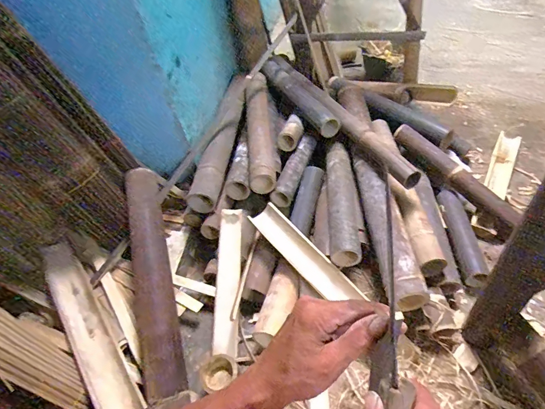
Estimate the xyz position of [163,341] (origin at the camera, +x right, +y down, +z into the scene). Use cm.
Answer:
(-22.7, 29.0, 78.0)

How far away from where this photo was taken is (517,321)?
0.612 meters

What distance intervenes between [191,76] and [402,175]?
611 millimetres

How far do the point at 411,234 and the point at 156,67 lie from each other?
695 millimetres

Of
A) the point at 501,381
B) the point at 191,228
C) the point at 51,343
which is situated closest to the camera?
the point at 501,381

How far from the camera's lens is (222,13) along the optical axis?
95.4cm

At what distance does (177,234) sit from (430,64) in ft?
4.474

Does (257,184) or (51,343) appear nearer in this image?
(51,343)

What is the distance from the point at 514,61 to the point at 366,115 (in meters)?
1.023

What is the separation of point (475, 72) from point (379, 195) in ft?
3.581

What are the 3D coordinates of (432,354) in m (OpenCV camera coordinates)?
(0.337, 0.314, 0.713)

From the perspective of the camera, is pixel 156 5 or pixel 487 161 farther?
pixel 487 161

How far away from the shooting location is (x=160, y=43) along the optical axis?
80.3 cm

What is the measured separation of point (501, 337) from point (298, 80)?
2.758 ft

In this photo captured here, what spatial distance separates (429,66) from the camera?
156.0 cm

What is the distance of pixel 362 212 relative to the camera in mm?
867

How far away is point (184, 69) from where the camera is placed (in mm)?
936

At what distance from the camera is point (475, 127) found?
47.91 inches

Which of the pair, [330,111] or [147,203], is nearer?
[147,203]

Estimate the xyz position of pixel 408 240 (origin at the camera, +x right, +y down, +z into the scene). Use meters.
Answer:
(0.303, 0.080, 0.760)

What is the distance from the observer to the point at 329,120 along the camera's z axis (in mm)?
1002

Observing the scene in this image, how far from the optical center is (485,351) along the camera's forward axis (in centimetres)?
64.8

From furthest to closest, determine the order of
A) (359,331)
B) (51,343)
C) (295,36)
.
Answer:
(295,36) → (51,343) → (359,331)
